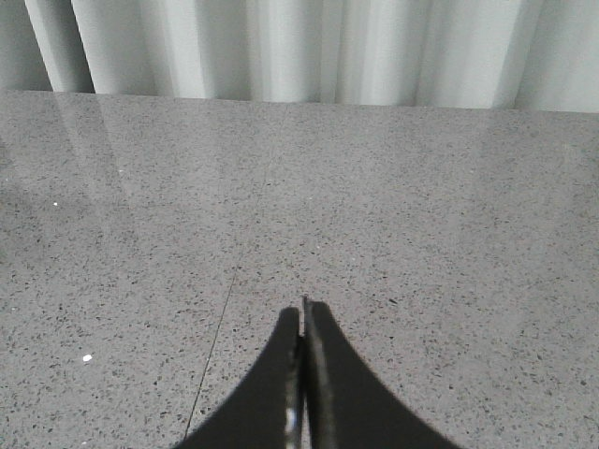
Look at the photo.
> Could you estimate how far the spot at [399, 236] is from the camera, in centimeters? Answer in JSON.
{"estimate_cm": 40.5}
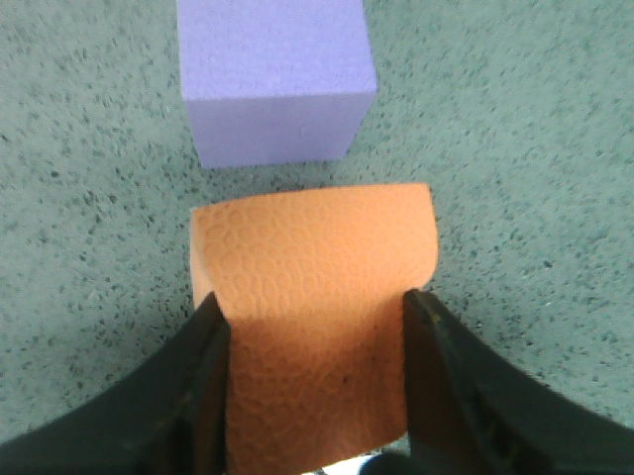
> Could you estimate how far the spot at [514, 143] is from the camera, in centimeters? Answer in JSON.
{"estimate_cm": 22.3}
